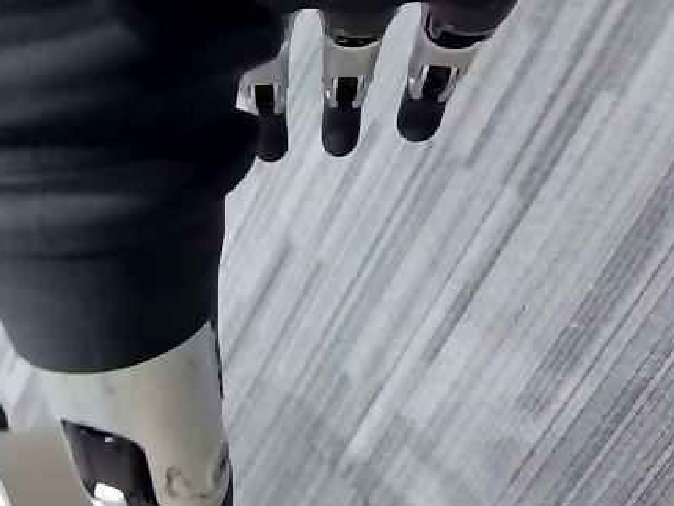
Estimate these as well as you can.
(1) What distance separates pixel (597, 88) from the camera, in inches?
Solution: 22.7 inches.
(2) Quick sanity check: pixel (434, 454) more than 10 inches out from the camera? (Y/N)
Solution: Y.
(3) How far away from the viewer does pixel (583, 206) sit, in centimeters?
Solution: 56.8 centimeters.
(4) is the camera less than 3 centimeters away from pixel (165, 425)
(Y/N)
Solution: N.
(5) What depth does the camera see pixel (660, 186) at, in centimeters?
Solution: 53.9 centimeters.
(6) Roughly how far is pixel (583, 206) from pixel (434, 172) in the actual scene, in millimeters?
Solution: 174 millimeters.
